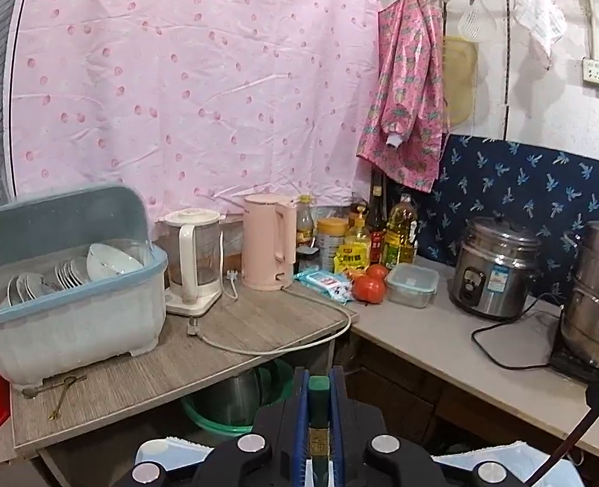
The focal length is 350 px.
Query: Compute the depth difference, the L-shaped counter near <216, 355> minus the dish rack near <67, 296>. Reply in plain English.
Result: It's 18.3 cm farther away.
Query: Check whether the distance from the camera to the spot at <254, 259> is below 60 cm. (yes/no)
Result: No
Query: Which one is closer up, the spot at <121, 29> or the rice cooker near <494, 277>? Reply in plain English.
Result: The nearer one is the spot at <121, 29>.
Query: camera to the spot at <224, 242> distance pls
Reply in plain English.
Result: Roughly 100.5 cm.
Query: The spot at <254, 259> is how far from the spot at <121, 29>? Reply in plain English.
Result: approx 70.1 cm
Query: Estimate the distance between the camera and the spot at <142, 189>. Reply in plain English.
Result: Depth: 76.4 cm.
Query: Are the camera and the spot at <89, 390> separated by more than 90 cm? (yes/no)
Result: No
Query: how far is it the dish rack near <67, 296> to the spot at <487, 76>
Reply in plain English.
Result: Straight line: 146.4 cm.
